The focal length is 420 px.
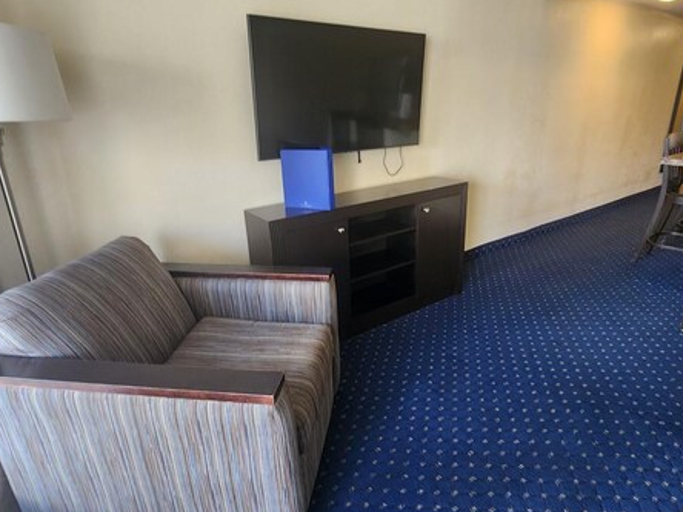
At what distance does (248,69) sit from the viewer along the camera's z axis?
2.10m

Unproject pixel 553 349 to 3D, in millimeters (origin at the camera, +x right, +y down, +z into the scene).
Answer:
(1141, 507, 2257)

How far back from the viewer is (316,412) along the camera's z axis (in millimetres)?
1358

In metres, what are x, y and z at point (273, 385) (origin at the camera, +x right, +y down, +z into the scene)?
(-0.17, 0.32, 1.04)

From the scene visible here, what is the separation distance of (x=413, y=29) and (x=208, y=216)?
170 centimetres

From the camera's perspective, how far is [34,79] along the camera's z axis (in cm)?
120

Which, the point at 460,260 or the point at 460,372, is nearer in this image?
the point at 460,372

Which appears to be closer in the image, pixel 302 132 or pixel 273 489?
pixel 273 489

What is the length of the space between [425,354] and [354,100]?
1456 millimetres

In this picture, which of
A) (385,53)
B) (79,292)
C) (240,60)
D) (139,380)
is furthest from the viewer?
(385,53)

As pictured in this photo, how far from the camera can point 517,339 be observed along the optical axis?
2372 millimetres

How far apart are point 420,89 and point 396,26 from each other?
1.29ft

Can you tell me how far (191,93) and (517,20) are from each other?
254cm

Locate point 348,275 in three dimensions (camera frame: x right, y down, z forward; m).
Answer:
(0.04, 0.11, 2.31)

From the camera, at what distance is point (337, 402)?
6.33ft

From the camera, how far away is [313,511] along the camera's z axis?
141 centimetres

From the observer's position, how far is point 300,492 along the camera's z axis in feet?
3.90

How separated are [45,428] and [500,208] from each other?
3.42m

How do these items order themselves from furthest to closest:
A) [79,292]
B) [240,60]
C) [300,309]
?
[240,60], [300,309], [79,292]

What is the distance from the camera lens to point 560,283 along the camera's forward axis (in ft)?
10.0

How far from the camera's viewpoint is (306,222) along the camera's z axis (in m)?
2.10

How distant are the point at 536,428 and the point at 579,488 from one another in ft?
0.95
